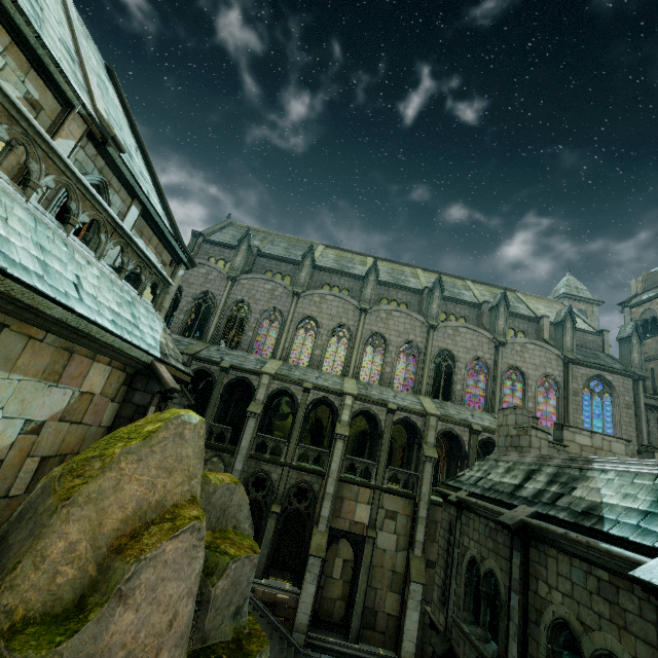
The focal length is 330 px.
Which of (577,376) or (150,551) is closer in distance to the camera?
(150,551)

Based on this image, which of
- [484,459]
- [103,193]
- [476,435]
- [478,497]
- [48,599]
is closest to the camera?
[48,599]

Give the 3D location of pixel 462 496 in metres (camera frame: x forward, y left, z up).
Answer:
(11.35, -4.59, -5.76)

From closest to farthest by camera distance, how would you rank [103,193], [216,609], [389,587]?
[216,609]
[103,193]
[389,587]

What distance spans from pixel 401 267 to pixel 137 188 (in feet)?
104

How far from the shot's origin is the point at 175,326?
27.4 m

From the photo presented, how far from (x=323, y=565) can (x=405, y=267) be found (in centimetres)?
3050

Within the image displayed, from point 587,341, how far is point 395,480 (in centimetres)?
2530

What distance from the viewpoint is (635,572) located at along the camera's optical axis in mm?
5004

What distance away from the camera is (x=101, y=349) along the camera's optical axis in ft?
21.6

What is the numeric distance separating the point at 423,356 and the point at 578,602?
71.8 ft

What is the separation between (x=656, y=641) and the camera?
4984mm

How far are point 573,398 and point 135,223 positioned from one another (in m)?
32.9

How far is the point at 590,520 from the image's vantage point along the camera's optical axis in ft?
22.3

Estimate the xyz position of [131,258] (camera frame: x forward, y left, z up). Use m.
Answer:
(8.50, 5.11, 1.82)

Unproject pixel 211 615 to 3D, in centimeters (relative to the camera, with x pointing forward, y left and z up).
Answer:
(555, 198, -483)

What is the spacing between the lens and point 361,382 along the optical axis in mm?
26078

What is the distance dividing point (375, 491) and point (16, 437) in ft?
65.5

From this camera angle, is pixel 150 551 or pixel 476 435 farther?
pixel 476 435

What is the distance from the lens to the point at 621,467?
7559 millimetres

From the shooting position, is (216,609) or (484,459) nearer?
(216,609)

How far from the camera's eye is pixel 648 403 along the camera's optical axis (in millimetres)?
27750

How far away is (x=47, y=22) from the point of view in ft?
27.0
